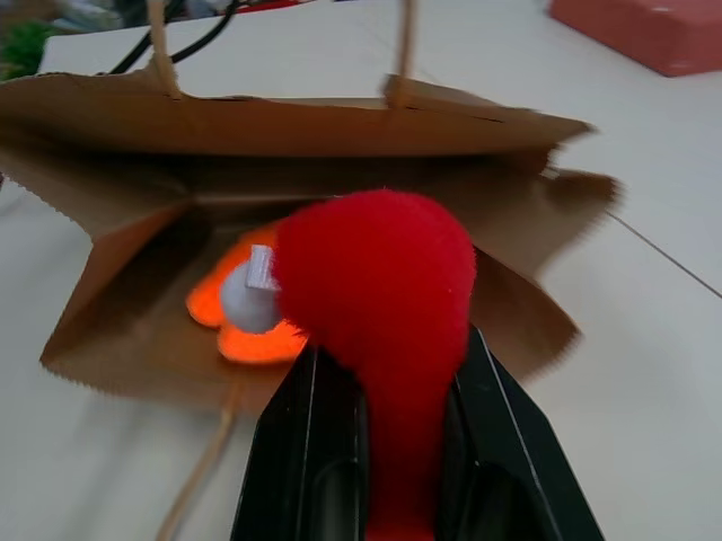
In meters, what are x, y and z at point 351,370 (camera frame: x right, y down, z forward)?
(-0.001, 0.015, 0.066)

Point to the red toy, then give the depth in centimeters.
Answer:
[377,282], 6.1 centimeters

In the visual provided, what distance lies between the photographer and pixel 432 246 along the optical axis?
0.064m

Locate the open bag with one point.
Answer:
(339, 125)

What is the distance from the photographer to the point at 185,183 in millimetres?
229

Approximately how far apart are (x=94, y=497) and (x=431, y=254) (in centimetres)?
17.9

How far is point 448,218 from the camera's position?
0.071m

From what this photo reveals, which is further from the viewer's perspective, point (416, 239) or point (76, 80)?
point (76, 80)

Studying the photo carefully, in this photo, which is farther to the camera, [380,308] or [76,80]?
[76,80]

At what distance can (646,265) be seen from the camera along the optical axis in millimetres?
253

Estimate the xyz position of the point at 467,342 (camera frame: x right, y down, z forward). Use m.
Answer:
(0.018, 0.012, 0.071)

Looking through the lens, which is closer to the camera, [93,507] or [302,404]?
[302,404]

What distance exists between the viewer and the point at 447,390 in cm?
6.5

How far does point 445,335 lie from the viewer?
63 mm

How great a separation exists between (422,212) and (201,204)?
0.193 metres

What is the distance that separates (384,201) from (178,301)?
17.6 centimetres

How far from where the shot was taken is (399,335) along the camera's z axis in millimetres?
63

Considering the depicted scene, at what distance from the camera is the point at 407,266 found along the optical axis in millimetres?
61
